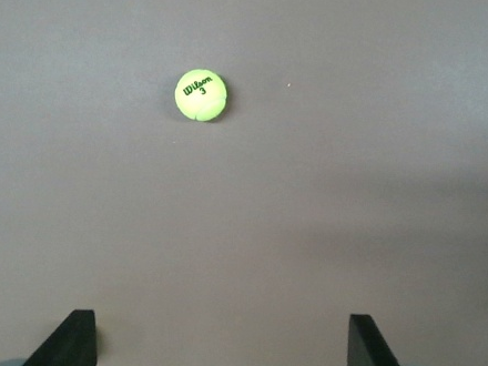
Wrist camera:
In this image, how far are the gripper's fingertips from the ball near (200,92)? No need to be exact. Answer in a sentence.
The Euclidean distance from the gripper fingertips to the ball near (200,92) is 0.43m.
